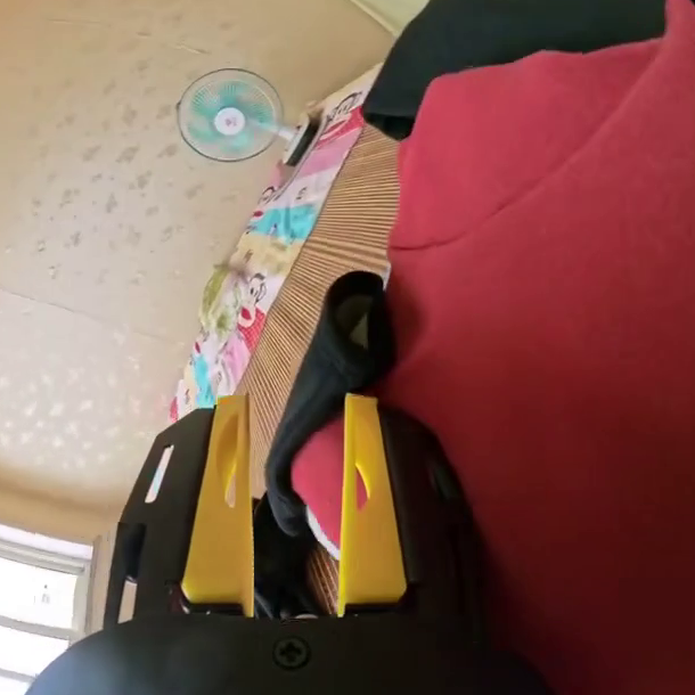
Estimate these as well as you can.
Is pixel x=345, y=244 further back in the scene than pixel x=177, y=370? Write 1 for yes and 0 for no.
0
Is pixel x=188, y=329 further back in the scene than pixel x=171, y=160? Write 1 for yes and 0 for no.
1
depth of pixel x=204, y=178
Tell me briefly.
Somewhere near 4.7 feet.
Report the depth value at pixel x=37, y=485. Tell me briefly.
Depth: 4.9 feet.
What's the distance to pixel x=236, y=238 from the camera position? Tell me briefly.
The depth is 5.3 feet.
